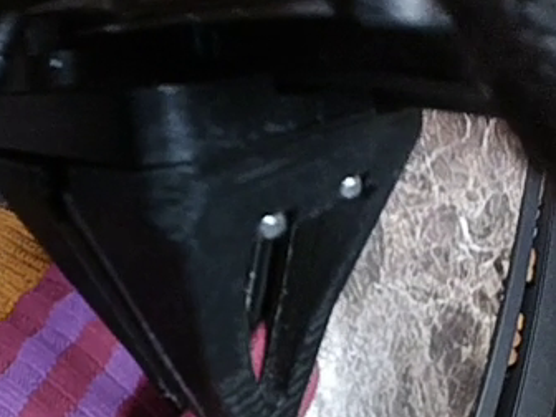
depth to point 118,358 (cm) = 13.0
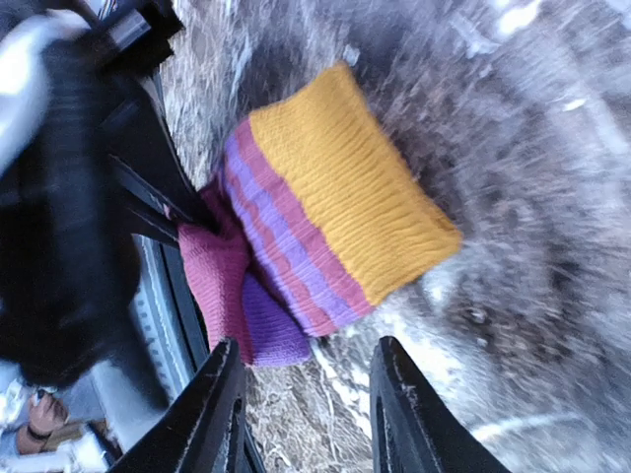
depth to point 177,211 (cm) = 12.8
